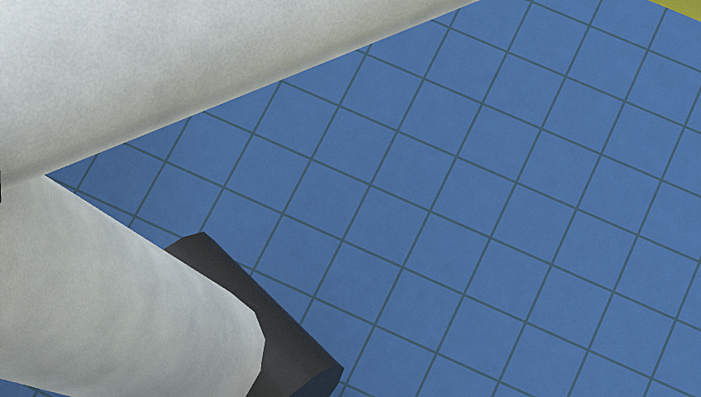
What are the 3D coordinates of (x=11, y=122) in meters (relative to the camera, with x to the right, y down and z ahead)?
(-0.064, -0.014, 0.307)

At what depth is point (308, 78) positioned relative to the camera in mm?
884

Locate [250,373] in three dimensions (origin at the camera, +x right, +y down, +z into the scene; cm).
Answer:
(-3.8, 6.7, 62.2)

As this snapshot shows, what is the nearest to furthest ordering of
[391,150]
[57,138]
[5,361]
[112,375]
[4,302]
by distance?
1. [57,138]
2. [4,302]
3. [5,361]
4. [112,375]
5. [391,150]

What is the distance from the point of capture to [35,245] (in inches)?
15.32

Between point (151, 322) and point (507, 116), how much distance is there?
0.425 meters

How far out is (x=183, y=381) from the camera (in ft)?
1.793

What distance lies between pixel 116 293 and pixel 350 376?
1.251 feet

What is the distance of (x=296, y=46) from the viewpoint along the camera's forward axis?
13.96 inches

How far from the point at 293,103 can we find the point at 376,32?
1.650ft

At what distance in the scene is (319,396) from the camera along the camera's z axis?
67.4cm

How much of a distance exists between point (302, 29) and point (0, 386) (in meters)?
0.511

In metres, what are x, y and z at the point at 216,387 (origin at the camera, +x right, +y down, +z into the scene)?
(-0.048, 0.068, 0.586)

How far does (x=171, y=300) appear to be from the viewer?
1.665 feet

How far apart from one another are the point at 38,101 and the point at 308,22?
6.9cm

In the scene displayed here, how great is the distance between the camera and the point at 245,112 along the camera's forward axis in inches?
34.50

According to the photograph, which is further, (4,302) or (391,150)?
(391,150)

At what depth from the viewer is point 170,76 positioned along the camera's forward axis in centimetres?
33.1

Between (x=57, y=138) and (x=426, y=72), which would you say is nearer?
(x=57, y=138)

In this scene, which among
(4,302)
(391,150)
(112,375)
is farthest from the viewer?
(391,150)

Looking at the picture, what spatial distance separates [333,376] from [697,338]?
0.248 m

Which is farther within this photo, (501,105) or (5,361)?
(501,105)

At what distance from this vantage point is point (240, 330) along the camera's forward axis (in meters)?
0.601
